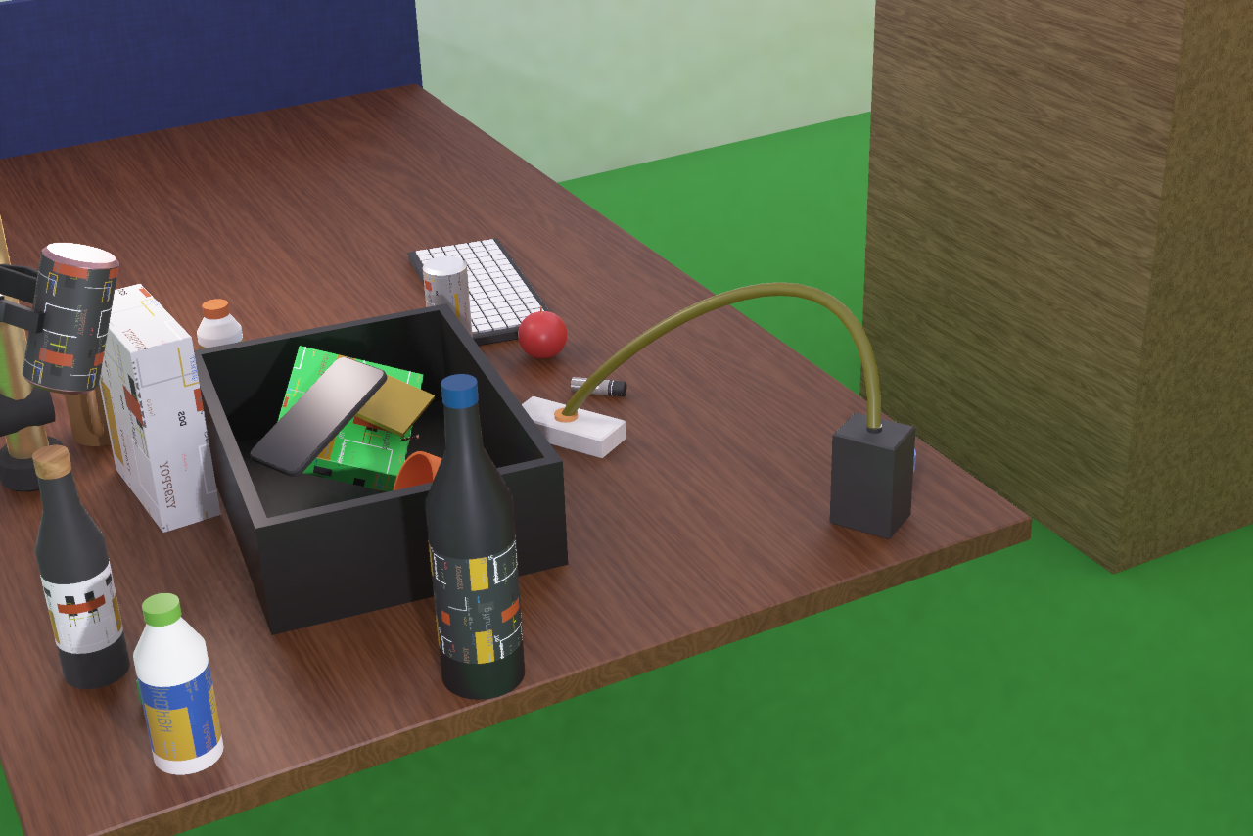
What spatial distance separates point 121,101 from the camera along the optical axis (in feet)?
9.533

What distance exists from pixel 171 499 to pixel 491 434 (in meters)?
0.342

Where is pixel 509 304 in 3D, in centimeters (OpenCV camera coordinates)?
(-15.2, -14.7, 226.3)

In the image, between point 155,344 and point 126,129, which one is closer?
point 155,344

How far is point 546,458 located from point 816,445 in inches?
15.05

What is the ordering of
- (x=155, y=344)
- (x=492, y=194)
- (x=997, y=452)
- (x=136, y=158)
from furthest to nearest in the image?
(x=997, y=452)
(x=136, y=158)
(x=492, y=194)
(x=155, y=344)

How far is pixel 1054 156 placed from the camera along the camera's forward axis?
280.7 centimetres

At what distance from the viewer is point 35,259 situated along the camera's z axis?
8.123 ft

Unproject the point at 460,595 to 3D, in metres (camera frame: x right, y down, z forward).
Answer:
(-0.144, 0.154, 1.507)

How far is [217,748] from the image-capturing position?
1.494 metres

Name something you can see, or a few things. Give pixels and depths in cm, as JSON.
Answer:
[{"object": "phone", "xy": [318, 416], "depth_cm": 179.2}, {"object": "battery", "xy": [603, 389], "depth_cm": 205.4}]

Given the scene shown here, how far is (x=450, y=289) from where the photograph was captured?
2075 millimetres

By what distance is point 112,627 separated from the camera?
1577 mm

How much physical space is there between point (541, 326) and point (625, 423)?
22.6cm

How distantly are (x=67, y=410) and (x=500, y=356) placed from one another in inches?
20.54

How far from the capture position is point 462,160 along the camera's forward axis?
9.139 ft

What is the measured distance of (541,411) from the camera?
6.497 ft

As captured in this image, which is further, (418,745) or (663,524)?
(663,524)
